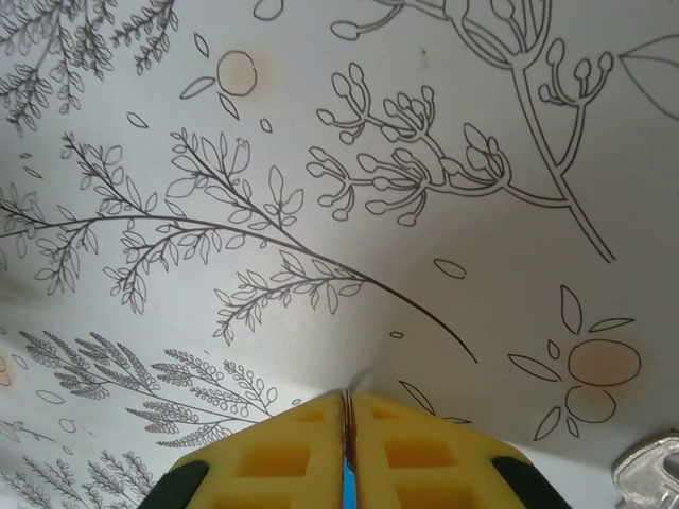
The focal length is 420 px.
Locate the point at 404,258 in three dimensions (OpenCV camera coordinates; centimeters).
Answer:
(1.3, 0.1, 8.7)

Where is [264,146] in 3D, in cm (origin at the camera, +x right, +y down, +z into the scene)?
(-1.6, -2.3, 8.8)

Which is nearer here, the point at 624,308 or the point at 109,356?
the point at 624,308

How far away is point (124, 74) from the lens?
92 millimetres

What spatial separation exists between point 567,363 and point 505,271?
0.023 meters

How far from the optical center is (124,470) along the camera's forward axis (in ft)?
0.448

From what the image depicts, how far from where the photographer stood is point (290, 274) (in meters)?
0.096

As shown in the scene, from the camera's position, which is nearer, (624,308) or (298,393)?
(624,308)

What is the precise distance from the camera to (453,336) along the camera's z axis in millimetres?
89

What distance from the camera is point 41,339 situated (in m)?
0.128

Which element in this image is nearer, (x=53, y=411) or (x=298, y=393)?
(x=298, y=393)

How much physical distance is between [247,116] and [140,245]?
0.149ft

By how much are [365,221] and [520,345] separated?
0.041m

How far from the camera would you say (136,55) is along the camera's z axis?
8.9cm

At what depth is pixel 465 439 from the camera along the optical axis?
0.068 meters

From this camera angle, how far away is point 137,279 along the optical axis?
109 millimetres

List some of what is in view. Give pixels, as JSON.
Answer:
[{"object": "blue-headed key", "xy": [348, 486]}]

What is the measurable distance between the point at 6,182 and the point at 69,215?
2.1 cm
